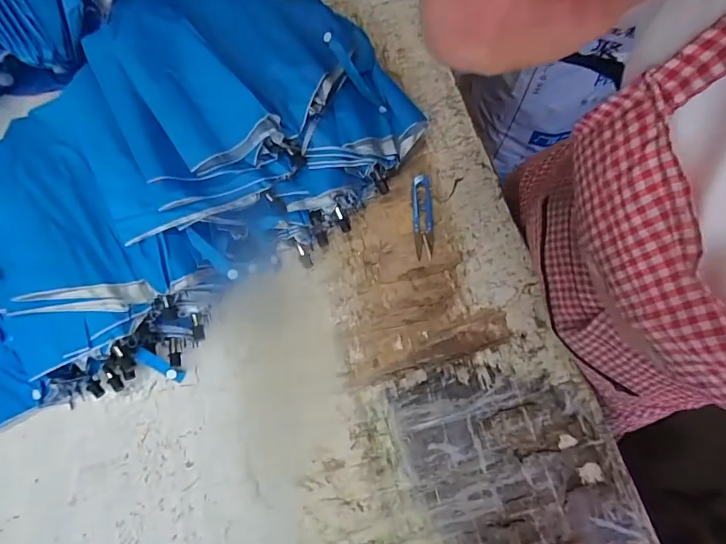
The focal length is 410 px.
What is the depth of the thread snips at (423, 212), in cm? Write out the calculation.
Edges: (418, 174), (420, 259)
Physical size ~ 11.4 cm
Apparent size = sqrt((420 - 418)**2 + (259 - 174)**2) = 85 px
Distance from the camera = focal length * physical size / apparent size = 410 * 11.4 / 85 = 55.0 cm
